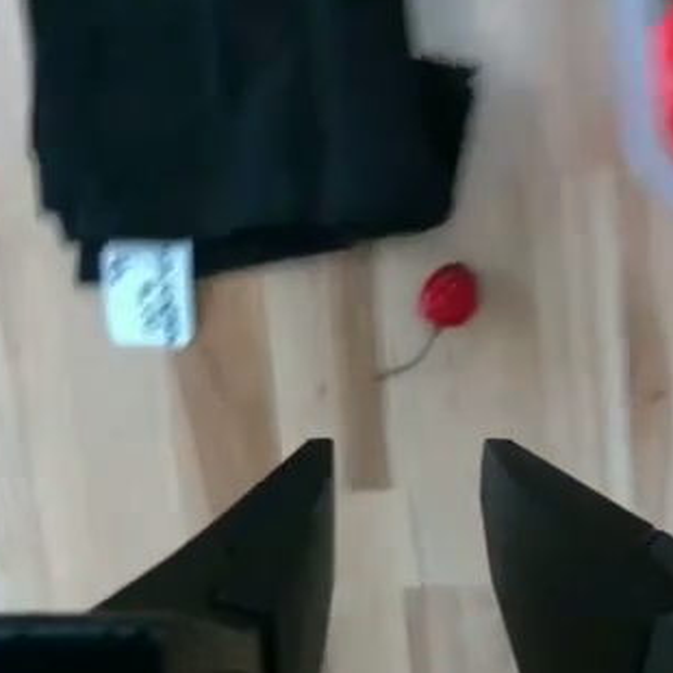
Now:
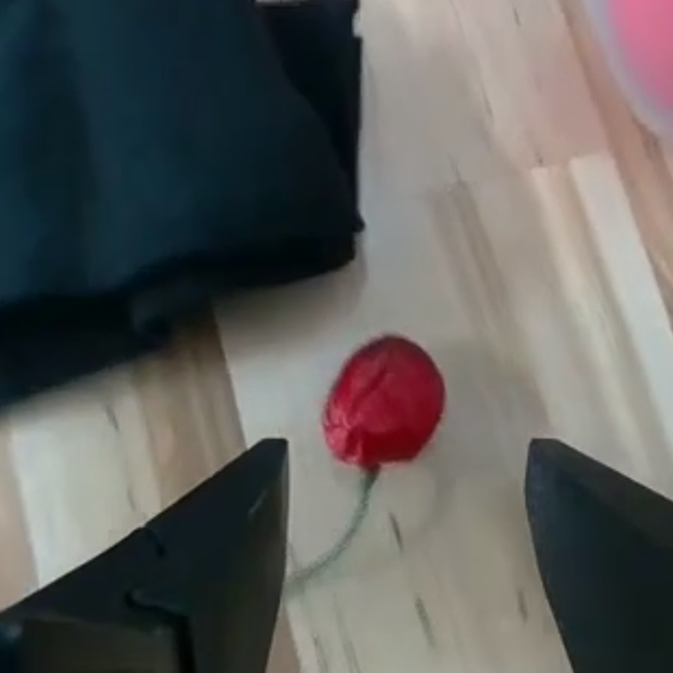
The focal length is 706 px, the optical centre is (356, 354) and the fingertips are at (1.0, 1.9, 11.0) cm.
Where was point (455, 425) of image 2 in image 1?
[486, 312]
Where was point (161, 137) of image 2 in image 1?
[357, 157]
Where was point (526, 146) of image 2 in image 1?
[563, 161]
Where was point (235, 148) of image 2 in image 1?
[391, 167]
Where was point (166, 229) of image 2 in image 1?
[351, 203]
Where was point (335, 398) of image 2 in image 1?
[426, 290]
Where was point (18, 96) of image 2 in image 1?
[286, 109]
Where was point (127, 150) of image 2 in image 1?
[340, 159]
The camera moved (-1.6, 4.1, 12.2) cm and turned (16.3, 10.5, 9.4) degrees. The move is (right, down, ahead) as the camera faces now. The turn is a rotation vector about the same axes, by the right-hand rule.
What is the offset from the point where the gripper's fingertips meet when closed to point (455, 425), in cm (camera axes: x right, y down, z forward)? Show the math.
Same point in image 1: (486, 312)
Lens distortion: small
Corrected for the turn = (486, 312) rotated by (-16.3, -10.5, -9.4) degrees = (364, 504)
Shift in x = 364 − 455 = -91 px
Pixels from centre = 364 − 356 = 8 px
Depth = (focal length × move right − pixels from centre × move ahead) / shift = (706 × (-1.6) − 8 × 12.2) / (-91) = (-1129.6 − 97.6) / (-91) = -1227.2 / (-91) = 13.5 cm
Right of the camera = (x − centre x) × depth / focal length = (455 − 356) × 13.5 / 706 = 1.9 cm
Down from the camera = (y − centre y) × depth / focal length = (425 − 354) × 13.5 / 706 = 1.4 cm
Offset = (right, down, depth) − fingertips = (1.9, 1.4, 13.5) − (1.0, 1.9, 11.0) = (0.9, -0.5, 2.5) cm
Between the fingers? no
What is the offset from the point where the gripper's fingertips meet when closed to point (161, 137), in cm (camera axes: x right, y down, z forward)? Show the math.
Same point in image 1: (357, 157)
Lens distortion: small
Corrected for the turn = (357, 157) rotated by (-16.3, -10.5, -9.4) degrees = (213, 374)
Shift in y = 374 − 137 = 237 px
Pixels from centre = 374 − 354 = 20 px
Depth = (focal length × move down − pixels from centre × move ahead) / shift = (706 × 4.1 − 20 × 12.2) / 237 = (2894.6 − 244) / 237 = 2650.6 / 237 = 11.2 cm
Right of the camera = (x − centre x) × depth / focal length = (161 − 356) × 11.2 / 706 = -3.1 cm
Down from the camera = (y − centre y) × depth / focal length = (137 − 354) × 11.2 / 706 = -3.4 cm
Offset = (right, down, depth) − fingertips = (-3.1, -3.4, 11.2) − (1.0, 1.9, 11.0) = (-4.1, -5.3, 0.2) cm
Between the fingers? no
